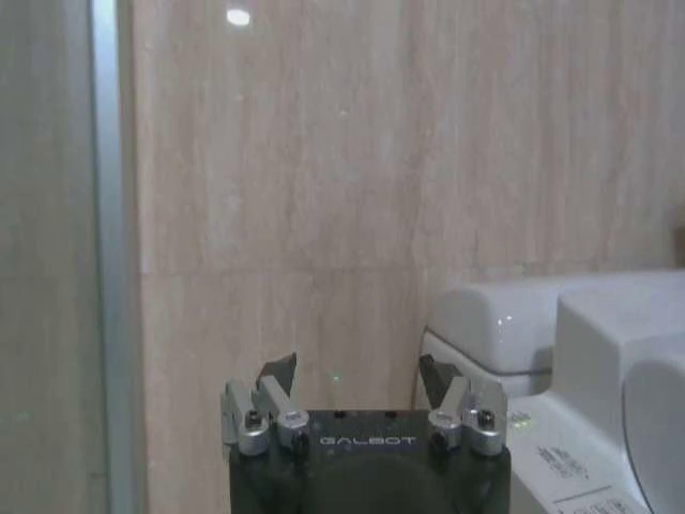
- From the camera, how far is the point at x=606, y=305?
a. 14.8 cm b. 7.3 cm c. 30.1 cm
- c. 30.1 cm
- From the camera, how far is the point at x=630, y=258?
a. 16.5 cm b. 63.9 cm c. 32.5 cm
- b. 63.9 cm
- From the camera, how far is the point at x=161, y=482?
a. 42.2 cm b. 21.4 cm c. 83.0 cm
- a. 42.2 cm
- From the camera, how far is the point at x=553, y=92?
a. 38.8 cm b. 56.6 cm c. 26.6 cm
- b. 56.6 cm
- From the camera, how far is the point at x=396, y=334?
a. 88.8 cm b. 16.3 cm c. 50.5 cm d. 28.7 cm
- c. 50.5 cm
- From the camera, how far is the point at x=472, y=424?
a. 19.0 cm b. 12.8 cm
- b. 12.8 cm
